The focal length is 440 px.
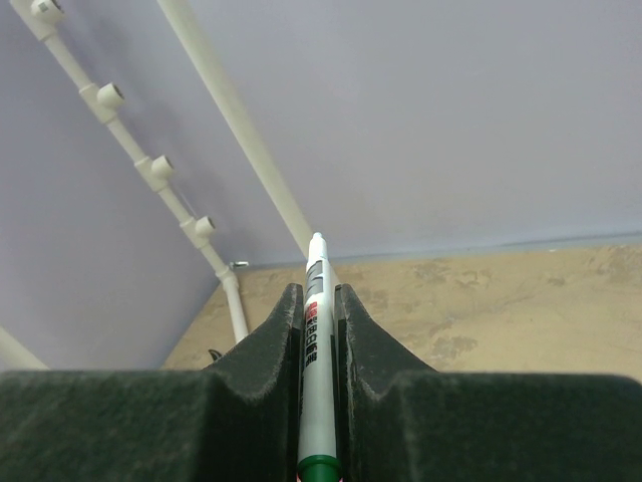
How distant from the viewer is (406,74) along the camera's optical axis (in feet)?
2.043

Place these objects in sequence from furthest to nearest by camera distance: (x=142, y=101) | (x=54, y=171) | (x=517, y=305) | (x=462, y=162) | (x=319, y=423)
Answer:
(x=142, y=101) → (x=54, y=171) → (x=462, y=162) → (x=517, y=305) → (x=319, y=423)

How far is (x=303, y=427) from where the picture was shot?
0.301ft

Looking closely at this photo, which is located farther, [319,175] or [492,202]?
[319,175]

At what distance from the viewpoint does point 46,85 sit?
751 mm

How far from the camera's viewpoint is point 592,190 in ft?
2.058

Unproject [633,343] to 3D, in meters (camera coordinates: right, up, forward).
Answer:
(0.368, -0.121, 0.502)

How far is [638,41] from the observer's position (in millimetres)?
497

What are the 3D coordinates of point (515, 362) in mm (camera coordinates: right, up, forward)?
(248, -154, 549)

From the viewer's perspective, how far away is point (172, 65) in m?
0.768

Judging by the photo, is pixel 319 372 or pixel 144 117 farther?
pixel 144 117

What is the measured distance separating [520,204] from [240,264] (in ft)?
2.066

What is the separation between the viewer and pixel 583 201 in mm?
643

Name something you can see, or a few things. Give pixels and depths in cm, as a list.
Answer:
- marker (315,342): 11.6 cm

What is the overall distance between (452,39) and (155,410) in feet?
2.069

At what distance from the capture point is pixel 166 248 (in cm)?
92.6

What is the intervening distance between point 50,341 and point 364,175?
0.599 metres

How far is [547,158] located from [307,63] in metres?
0.381
